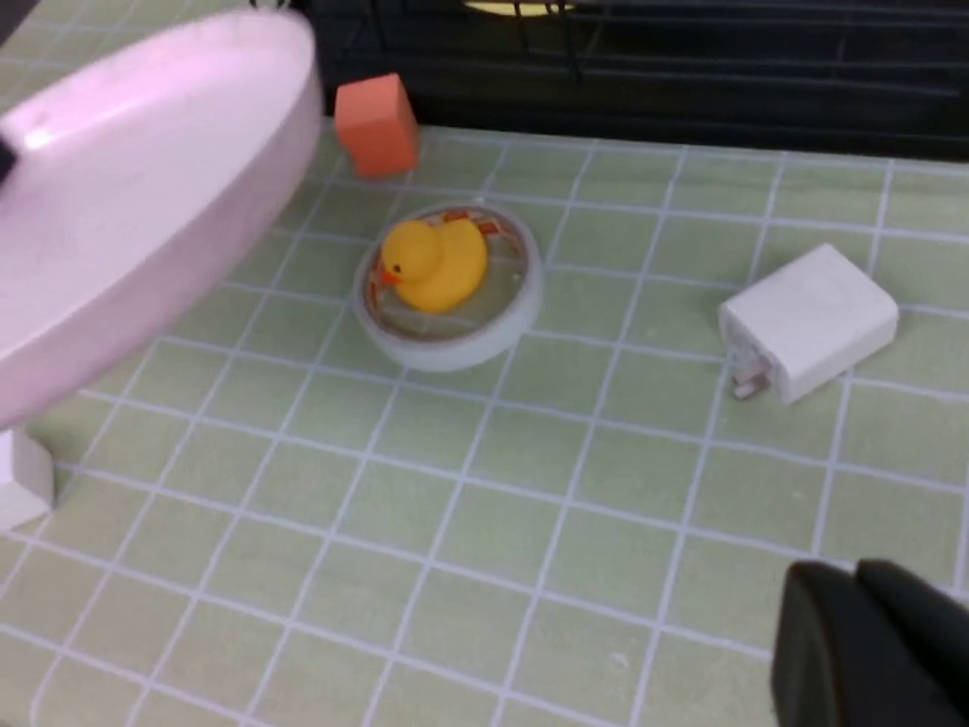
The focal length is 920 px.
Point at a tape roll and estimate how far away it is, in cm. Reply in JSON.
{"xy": [454, 355], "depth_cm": 41.4}
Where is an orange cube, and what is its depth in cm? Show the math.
Position in the image: (374, 126)
Endpoints: (365, 80), (389, 176)
Apparent size = √((389 - 365)² + (176 - 80)²) = 99 px
Real size ≈ 4.9 cm
Depth = focal length · real size / apparent size = 920 · 4.9 / 99 = 45.5 cm
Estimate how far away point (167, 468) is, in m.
0.430
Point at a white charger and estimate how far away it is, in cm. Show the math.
Position in the image: (812, 323)
Endpoints: (772, 273), (832, 377)
Apparent size = √((832 - 772)² + (377 - 273)²) = 120 px
Real size ≈ 4.8 cm
Depth = focal length · real size / apparent size = 920 · 4.8 / 120 = 36.8 cm
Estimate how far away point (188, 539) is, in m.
0.408
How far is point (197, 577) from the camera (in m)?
0.397
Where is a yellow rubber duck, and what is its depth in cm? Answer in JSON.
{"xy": [430, 261], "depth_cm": 41.4}
